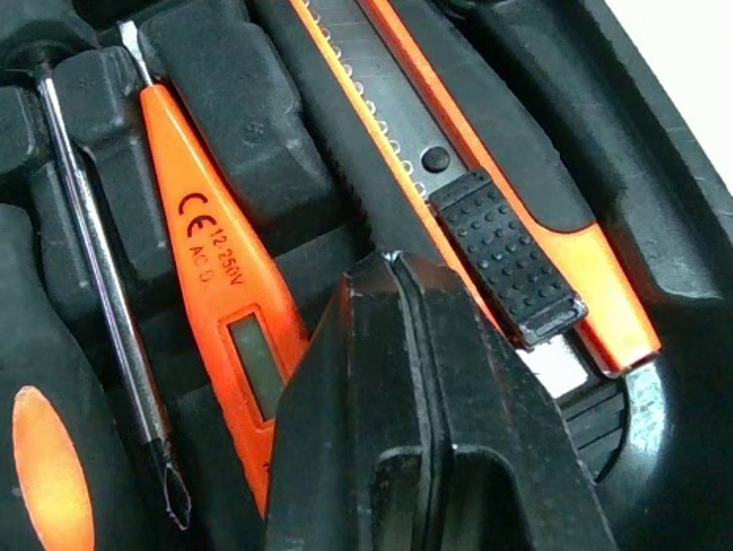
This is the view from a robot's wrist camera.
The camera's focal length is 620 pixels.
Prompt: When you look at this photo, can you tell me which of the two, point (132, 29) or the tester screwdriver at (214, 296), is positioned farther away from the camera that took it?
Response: point (132, 29)

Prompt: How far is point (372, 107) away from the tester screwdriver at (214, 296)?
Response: 45 mm

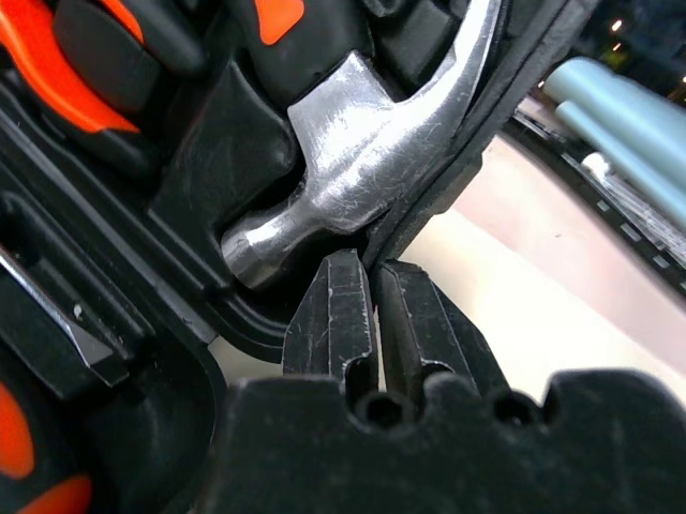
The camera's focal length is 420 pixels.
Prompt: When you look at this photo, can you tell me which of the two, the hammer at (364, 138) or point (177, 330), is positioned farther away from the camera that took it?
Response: point (177, 330)

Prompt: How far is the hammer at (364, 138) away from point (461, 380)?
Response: 62 mm

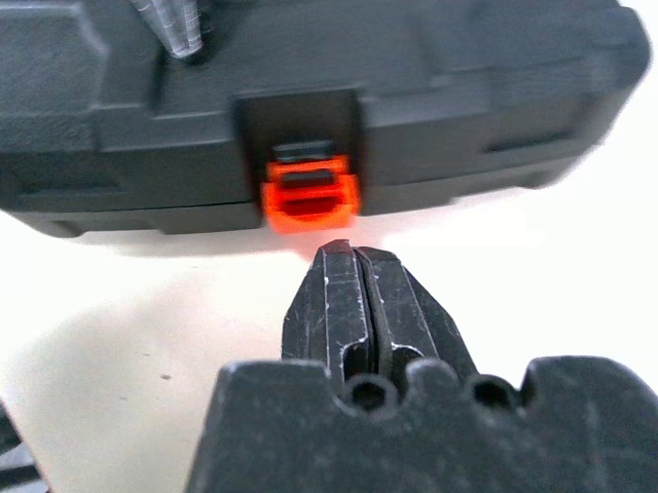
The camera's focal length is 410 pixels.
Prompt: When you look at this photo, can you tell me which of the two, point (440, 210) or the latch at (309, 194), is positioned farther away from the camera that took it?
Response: point (440, 210)

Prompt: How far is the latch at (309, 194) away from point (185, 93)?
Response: 44 mm

